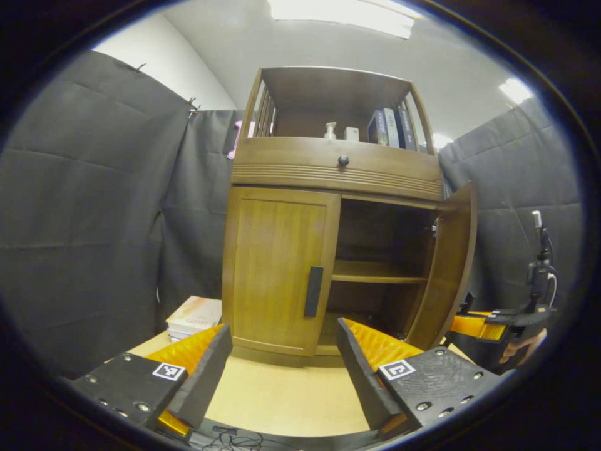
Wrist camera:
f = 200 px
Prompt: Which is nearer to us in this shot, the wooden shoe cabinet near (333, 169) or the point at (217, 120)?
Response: wooden shoe cabinet near (333, 169)

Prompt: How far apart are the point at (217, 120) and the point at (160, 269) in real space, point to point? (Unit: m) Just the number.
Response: 0.868

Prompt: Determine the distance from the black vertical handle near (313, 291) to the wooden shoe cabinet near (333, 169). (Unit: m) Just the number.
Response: 0.265

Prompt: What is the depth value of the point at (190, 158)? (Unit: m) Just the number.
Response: 0.778

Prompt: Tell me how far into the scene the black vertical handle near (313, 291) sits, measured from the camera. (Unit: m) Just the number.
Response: 0.366

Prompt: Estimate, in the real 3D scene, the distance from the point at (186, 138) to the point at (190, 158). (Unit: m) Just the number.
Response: 0.145

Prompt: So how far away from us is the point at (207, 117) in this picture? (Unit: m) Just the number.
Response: 0.791

